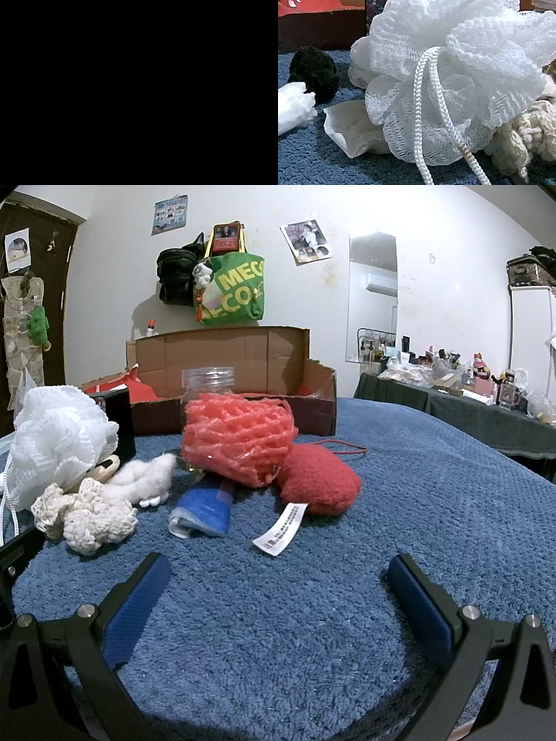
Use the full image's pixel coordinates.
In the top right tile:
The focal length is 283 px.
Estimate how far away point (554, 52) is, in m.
0.10
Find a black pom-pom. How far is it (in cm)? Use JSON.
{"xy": [315, 73], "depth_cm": 16.6}
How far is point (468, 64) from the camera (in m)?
0.10
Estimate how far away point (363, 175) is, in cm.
11.6
